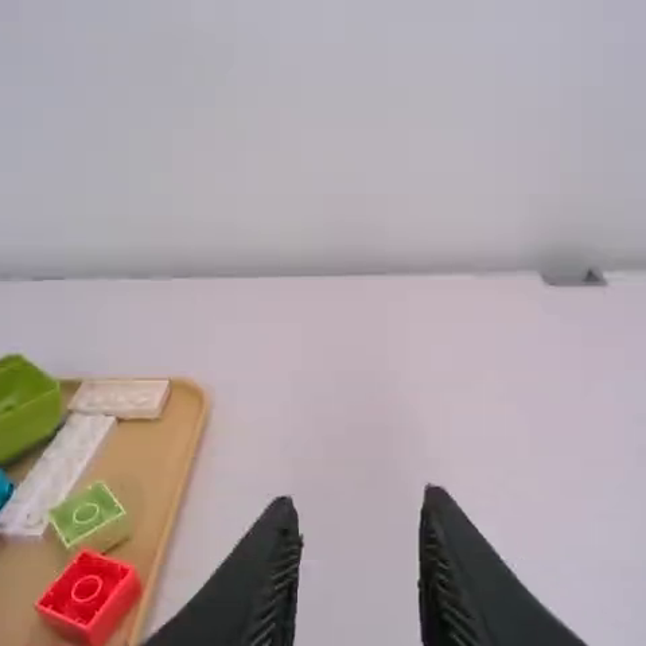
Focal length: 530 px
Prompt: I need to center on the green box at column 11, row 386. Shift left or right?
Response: Easy: left.

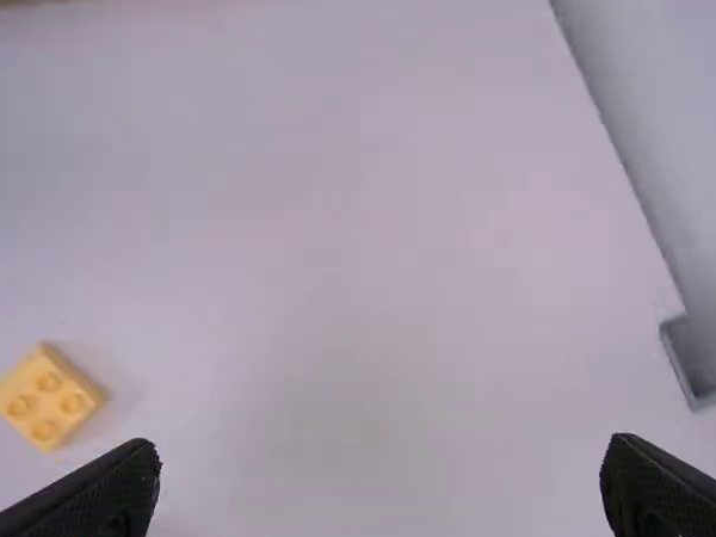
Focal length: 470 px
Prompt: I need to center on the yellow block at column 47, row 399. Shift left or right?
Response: Easy: left.

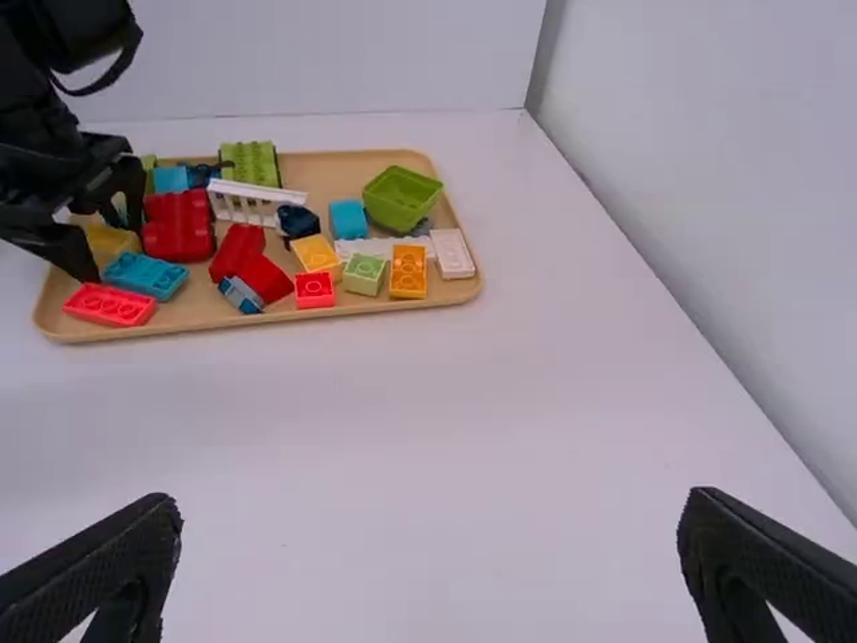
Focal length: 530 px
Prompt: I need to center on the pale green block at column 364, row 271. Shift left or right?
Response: Easy: left.

